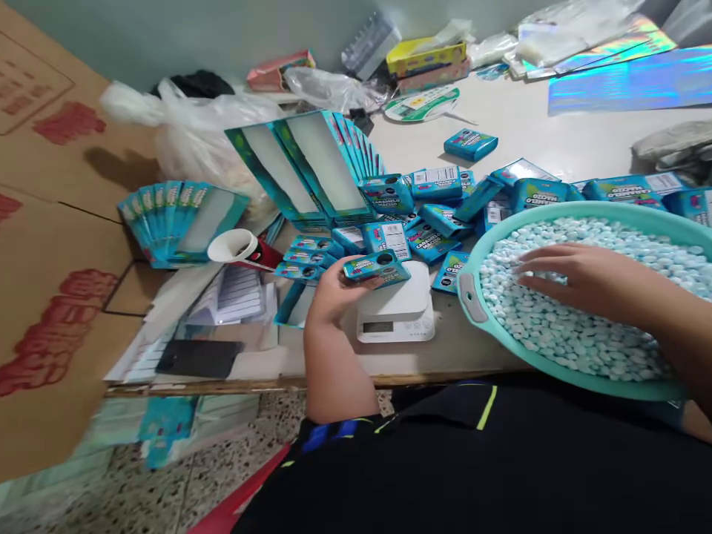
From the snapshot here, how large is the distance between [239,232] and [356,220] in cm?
22.1

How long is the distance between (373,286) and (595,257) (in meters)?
0.262

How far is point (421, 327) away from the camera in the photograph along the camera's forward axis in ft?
1.217

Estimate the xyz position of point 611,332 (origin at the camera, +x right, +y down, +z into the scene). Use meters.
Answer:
(0.262, 0.090, 0.196)

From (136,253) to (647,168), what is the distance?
1.080 metres

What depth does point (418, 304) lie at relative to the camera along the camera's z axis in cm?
38.4

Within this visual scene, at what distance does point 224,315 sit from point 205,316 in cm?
5.8

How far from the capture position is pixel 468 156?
19.60 inches

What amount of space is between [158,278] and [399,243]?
609 mm

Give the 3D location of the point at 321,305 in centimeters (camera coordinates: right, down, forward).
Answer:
(-4.4, 7.1, 34.6)

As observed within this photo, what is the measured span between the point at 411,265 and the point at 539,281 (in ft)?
0.712

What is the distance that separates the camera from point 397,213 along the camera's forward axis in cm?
47.3

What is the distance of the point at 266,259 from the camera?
1.667 feet

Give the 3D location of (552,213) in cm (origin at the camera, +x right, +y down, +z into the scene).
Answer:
(29.2, -10.5, 29.8)

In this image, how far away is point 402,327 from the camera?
38.4 centimetres

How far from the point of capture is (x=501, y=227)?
0.313 metres

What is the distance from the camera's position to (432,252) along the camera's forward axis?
0.410 m

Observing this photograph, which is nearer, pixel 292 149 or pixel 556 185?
pixel 556 185

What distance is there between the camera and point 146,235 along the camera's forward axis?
591 millimetres

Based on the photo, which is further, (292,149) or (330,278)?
(292,149)
